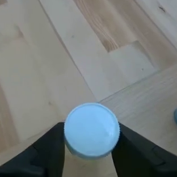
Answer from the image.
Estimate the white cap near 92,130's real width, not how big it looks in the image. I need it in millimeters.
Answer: 28 mm
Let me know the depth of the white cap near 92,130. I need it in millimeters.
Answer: 90 mm
